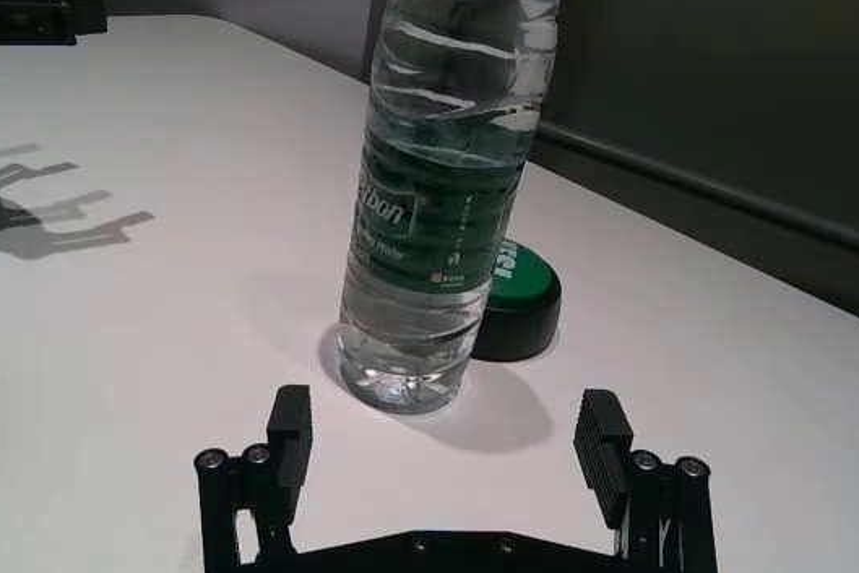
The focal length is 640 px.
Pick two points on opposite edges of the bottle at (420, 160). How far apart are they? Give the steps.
Real span: about 5.6 cm
Edge pixels: (364, 148), (518, 181)
Span in pixels = sqrt((518 - 364)^2 + (181 - 148)^2) = 157 px
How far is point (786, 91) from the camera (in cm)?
80.7
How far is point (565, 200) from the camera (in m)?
0.54
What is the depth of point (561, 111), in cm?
100.3
